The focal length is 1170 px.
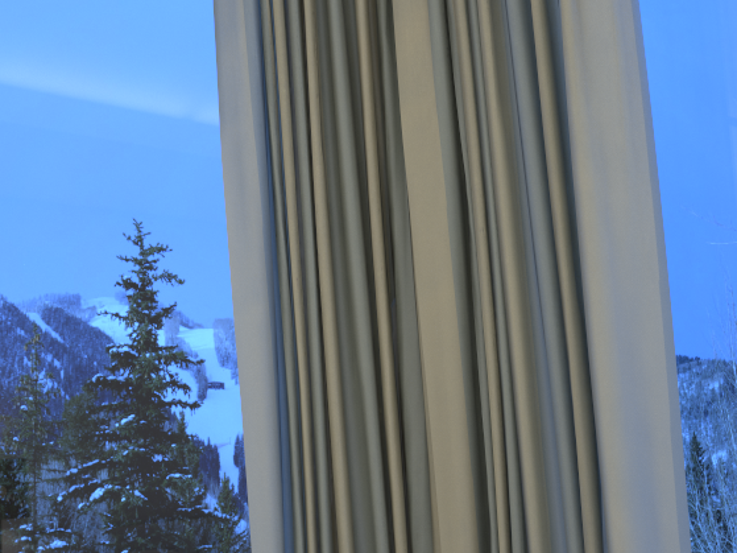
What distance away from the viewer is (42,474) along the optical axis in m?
1.60

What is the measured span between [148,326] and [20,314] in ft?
0.61

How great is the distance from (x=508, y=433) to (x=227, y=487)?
430 mm

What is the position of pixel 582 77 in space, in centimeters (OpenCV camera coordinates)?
(24, -22, 134)

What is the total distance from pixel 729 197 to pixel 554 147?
202 mm

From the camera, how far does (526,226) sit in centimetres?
143

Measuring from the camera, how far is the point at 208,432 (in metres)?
1.62

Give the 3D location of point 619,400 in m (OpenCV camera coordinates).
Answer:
(0.27, 0.13, 1.28)

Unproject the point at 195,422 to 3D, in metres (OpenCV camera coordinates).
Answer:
(-0.24, 0.20, 1.62)

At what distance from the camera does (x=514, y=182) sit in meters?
1.44

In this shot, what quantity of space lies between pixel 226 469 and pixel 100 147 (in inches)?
19.6

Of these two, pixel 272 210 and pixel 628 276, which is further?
pixel 272 210

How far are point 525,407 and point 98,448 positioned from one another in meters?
0.61

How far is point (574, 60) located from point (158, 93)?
64 centimetres

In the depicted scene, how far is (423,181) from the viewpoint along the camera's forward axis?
58.6 inches

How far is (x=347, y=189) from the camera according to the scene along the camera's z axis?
1.54 metres

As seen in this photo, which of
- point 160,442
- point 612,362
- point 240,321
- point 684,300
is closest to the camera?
point 612,362

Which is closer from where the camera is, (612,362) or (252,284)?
(612,362)

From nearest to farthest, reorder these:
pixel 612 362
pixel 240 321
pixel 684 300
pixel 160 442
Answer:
pixel 612 362 → pixel 684 300 → pixel 240 321 → pixel 160 442

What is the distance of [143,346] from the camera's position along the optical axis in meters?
1.63

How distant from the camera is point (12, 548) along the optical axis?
1587 mm

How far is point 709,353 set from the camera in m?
1.36

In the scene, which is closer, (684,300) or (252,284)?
(684,300)
